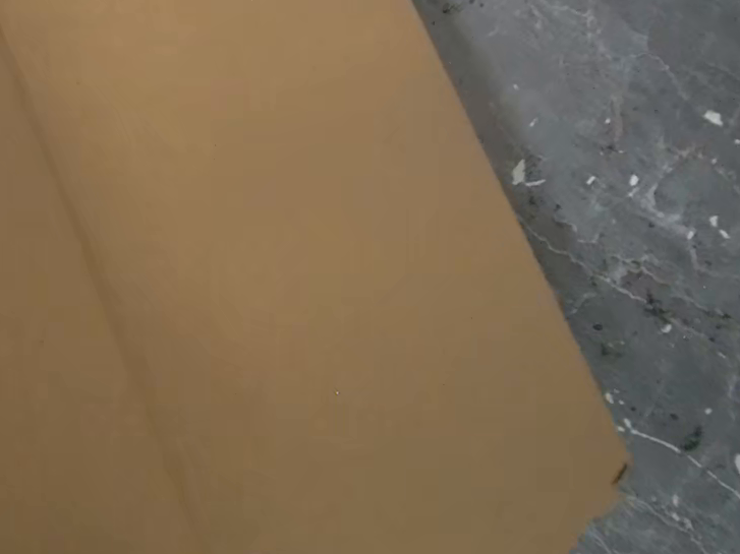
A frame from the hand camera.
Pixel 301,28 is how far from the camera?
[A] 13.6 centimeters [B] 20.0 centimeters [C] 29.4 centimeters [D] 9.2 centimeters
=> B
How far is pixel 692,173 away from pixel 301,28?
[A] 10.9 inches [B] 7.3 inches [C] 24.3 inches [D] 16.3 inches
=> B
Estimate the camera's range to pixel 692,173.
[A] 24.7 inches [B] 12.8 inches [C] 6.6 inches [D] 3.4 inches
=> B
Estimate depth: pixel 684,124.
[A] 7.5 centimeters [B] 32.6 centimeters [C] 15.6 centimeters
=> B
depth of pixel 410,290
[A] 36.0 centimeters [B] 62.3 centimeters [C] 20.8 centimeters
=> C
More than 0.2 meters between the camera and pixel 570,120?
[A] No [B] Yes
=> B
